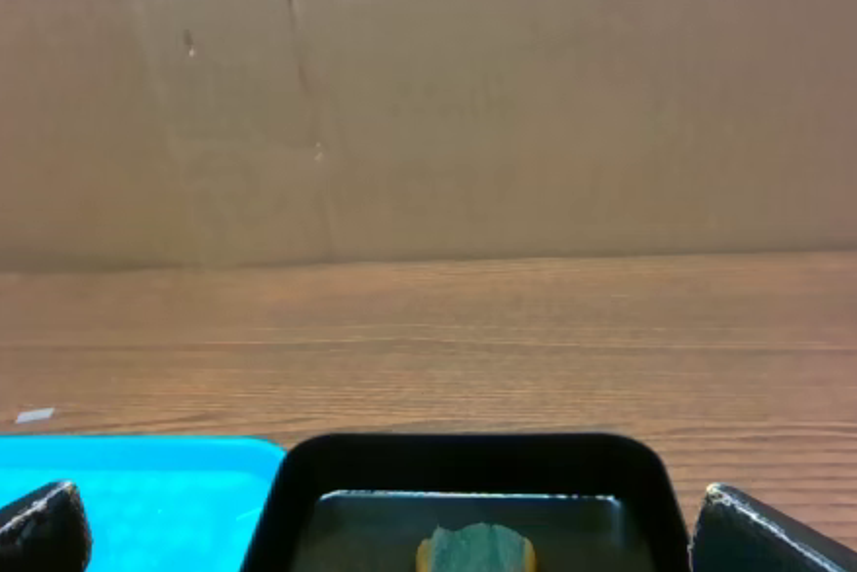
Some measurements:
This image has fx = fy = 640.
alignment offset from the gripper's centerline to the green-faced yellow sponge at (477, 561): Right: 3.9cm; down: 15.5cm.
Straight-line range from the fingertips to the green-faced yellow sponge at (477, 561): 20.6cm.
